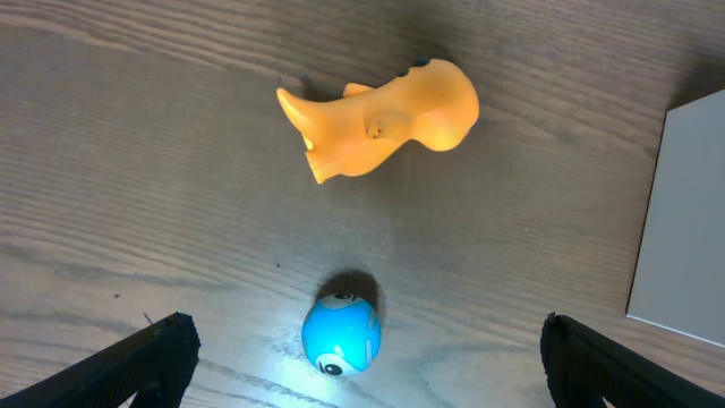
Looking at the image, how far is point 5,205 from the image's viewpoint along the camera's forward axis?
309 mm

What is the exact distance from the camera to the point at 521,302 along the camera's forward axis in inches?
12.29

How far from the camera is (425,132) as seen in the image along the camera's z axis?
10.63 inches

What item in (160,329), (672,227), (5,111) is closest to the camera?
(160,329)

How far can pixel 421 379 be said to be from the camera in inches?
12.05

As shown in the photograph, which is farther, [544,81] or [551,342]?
[544,81]

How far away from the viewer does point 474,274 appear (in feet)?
1.027

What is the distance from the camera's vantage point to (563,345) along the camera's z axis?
8.5cm

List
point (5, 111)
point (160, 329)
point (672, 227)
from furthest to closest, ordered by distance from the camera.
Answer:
point (5, 111)
point (672, 227)
point (160, 329)

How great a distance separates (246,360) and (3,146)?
27.7cm

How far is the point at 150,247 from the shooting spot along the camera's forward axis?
0.309 metres

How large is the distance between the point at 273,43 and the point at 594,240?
32.9 centimetres

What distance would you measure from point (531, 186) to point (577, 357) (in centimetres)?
26.3

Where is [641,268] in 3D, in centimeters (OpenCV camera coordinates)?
(23.6, 5.4, 31.1)

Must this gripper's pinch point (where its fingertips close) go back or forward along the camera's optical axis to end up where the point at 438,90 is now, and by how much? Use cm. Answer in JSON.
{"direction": "forward", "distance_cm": 16.8}

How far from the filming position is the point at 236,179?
1.031 feet

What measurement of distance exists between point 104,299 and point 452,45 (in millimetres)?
370

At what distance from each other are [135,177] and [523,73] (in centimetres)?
35.1

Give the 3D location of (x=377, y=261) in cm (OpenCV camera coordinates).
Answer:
(1.1, 4.8, 31.2)

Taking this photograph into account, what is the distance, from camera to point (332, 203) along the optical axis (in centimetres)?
31.5

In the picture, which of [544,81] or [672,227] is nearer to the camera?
[672,227]

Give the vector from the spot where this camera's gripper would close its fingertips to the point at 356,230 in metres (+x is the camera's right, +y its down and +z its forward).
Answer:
(-0.007, -0.012, 0.218)

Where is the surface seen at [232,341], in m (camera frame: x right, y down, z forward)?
(-0.110, 0.114, 0.305)

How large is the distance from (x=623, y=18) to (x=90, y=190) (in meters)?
0.496

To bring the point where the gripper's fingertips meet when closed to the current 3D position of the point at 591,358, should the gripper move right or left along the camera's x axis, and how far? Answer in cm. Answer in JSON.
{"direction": "right", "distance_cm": 4.7}

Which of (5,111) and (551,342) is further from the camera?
(5,111)

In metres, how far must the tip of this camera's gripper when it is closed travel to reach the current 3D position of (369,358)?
0.182
